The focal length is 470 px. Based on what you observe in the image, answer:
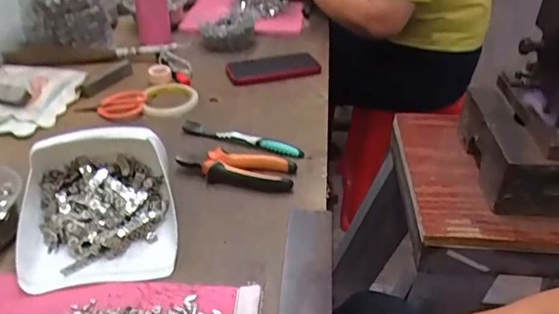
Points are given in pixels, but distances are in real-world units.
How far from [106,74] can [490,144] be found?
62.4 centimetres

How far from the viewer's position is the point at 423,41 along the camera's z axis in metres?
1.248

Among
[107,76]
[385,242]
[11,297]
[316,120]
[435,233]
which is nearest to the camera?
[11,297]

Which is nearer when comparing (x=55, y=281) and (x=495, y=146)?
(x=55, y=281)

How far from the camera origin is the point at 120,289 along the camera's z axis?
449 millimetres

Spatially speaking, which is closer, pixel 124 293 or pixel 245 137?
pixel 124 293

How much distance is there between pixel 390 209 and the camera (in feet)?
3.005

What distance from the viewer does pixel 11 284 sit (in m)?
0.448

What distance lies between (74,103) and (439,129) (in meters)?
0.598

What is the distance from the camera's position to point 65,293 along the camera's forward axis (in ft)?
1.458

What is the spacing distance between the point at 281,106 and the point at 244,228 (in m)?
0.321

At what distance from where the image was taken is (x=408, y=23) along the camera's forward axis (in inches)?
47.36

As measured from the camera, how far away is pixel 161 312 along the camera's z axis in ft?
1.392

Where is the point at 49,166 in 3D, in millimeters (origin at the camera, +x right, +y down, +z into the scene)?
(-268, 12, 549)

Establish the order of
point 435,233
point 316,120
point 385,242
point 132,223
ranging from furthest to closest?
point 385,242, point 316,120, point 435,233, point 132,223

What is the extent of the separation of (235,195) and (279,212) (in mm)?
63

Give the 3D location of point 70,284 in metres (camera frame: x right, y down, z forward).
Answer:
(-0.202, 0.123, 0.454)

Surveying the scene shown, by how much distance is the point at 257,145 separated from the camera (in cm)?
66.8

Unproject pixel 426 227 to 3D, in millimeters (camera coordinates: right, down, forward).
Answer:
(182, 88, 584)

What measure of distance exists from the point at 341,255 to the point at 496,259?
1.469 feet

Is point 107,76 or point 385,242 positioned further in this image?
point 385,242

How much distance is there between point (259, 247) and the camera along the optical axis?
507mm

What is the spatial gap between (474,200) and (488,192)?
26 millimetres
